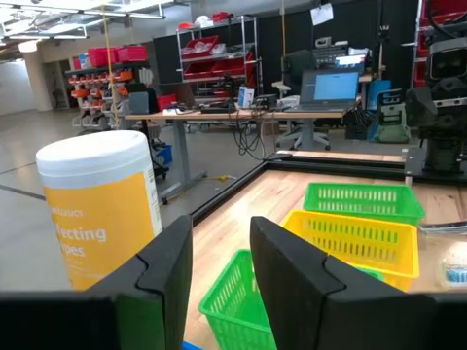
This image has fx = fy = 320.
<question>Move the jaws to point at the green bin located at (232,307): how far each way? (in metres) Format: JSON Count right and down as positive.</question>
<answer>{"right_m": 0.030, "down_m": 0.196}</answer>
